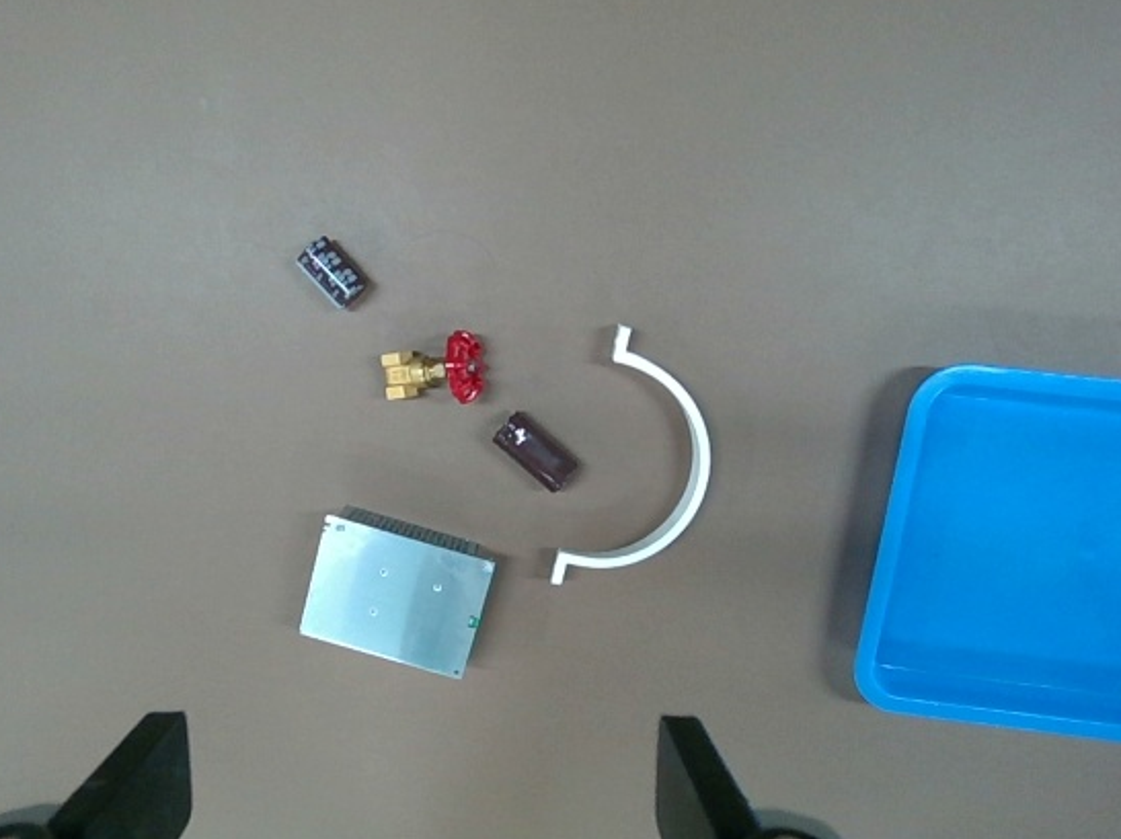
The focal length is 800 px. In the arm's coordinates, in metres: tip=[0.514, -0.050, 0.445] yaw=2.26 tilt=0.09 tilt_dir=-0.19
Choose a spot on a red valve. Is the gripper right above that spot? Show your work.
Red valve: pixel (462, 357)
Where the gripper would land: (499, 454)
Offset right in the picture: about -0.023 m
Offset up in the picture: about 0.075 m
Picture right, in the arm's axes = (cos(yaw), sin(yaw)) = (cos(2.26), sin(2.26)) = (-0.636, 0.772)
Picture up, in the arm's axes = (-sin(yaw), cos(yaw)) = (-0.772, -0.636)
Move = offset right * picture right + offset up * picture up = -0.023 * (-0.636, 0.772) + 0.075 * (-0.772, -0.636) = (-0.043, -0.065) m
Target = tip + move = (0.514, -0.050) + (-0.043, -0.065) = (0.471, -0.115) m
Length of the move = sqrt((-0.043)^2 + (-0.065)^2) = 0.078 m
Lined up (within 0.02 m)? 0.078 >= 0.02, so no
